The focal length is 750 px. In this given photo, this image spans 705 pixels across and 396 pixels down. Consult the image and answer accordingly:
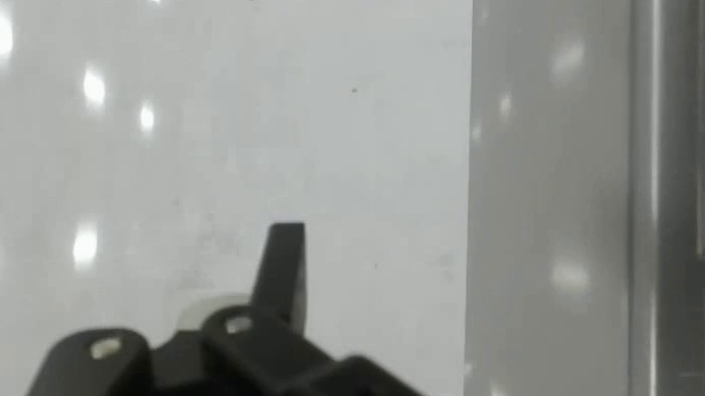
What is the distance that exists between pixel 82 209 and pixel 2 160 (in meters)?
0.076

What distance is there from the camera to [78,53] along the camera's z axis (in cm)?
64.1

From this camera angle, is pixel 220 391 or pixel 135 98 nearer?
pixel 220 391

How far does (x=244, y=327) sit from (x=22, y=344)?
1.931 feet

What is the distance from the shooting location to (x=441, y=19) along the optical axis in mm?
670

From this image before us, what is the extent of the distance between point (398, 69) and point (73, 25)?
28.3 cm

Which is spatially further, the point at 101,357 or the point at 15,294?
the point at 15,294

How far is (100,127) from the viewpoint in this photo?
0.642 metres

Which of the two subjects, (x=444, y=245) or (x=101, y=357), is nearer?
(x=101, y=357)

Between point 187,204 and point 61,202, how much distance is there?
0.337ft

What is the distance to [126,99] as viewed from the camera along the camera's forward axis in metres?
0.645

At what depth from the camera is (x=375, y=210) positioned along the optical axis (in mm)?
663

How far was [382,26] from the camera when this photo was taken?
26.17 inches

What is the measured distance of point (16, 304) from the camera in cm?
63.5

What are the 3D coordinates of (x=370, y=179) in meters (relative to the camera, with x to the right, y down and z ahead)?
(0.016, -0.017, 0.663)

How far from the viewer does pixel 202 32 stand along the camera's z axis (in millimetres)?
651

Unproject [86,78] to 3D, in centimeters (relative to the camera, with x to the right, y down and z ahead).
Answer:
(-22.6, -10.3, 64.2)

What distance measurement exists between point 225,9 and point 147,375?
1.910 ft

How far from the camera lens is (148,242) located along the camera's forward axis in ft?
2.119

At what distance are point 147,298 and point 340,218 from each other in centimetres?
17.7

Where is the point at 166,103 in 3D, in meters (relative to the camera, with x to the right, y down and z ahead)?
(-0.160, -0.082, 0.648)
